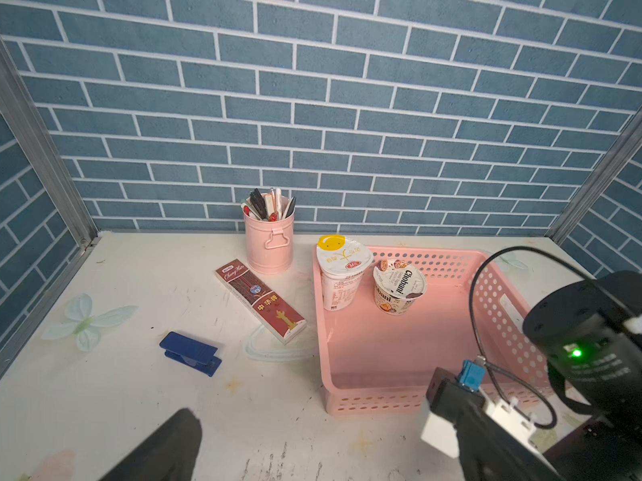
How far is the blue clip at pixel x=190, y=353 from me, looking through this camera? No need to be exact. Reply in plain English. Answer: The depth at the blue clip at pixel x=190, y=353 is 365 millimeters.
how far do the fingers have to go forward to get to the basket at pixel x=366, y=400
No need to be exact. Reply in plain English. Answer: The forward distance from the fingertips along the gripper's axis to the basket at pixel x=366, y=400 is 155 millimeters.
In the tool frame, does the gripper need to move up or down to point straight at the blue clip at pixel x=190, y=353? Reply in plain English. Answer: For pointing at the blue clip at pixel x=190, y=353, the required vertical shift in the gripper frame is down.
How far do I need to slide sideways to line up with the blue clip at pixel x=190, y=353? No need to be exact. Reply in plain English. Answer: Measured left/right from the fingertips, the blue clip at pixel x=190, y=353 sits 184 millimeters left.
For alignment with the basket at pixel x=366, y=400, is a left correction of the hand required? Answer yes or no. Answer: No.
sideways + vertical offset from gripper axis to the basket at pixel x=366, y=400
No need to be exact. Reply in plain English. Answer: To line the gripper up with the basket at pixel x=366, y=400 in its own frame, it should move 49 millimeters right and 202 millimeters down.
